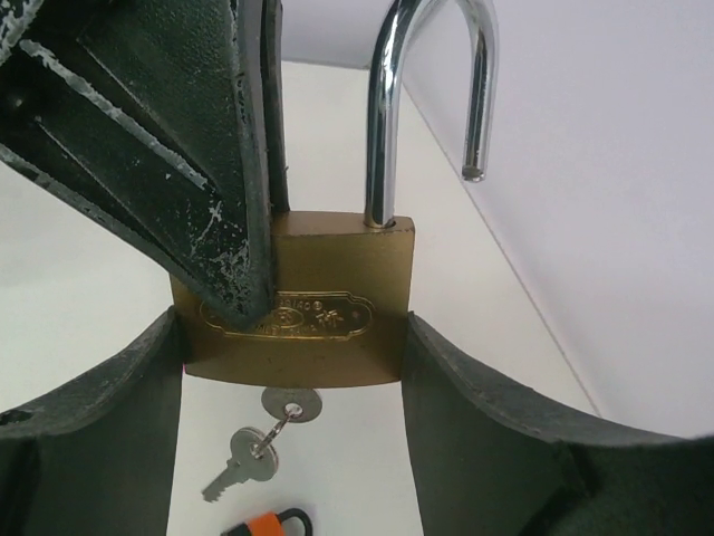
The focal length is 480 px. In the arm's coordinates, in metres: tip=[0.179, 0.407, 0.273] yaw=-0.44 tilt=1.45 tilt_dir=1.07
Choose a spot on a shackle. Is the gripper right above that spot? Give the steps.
Shackle: at (379, 198)
Spot straight below the gripper: (298, 322)
Gap right in the image ≈ 0.002 m
Gap up in the image ≈ 0.016 m
Image right, in the arm's axes = (cos(yaw), sin(yaw)) = (cos(-0.44), sin(-0.44)) = (0.905, -0.426)
Image up, in the arm's axes = (-sin(yaw), cos(yaw)) = (0.426, 0.905)
Move = gap right · image right + gap up · image up = 0.002 · (0.905, -0.426) + 0.016 · (0.426, 0.905) = (0.009, 0.014) m
Target = tip + move = (0.179, 0.407) + (0.009, 0.014) = (0.188, 0.421) m
Length of the move = √(0.009² + 0.014²) = 0.017 m
Lined up (within 0.02 m)? 0.017 < 0.02, so yes
